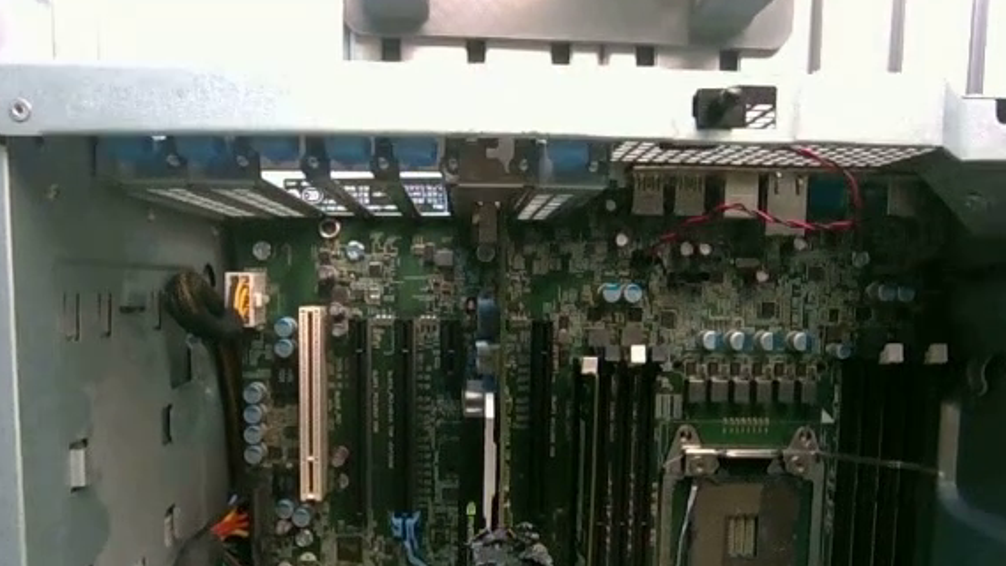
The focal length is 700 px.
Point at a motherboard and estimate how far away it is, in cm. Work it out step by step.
Pixel: (579, 405)
Edges: (244, 402), (840, 402)
Span in the image = 840 - 244 = 596 px
Real span ~ 27.2 cm
Distance = focal length * real span / span in the image = 700 * 27.2 / 596 = 31.9 cm
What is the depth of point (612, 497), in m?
0.32
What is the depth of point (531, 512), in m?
0.32
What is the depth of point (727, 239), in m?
0.31
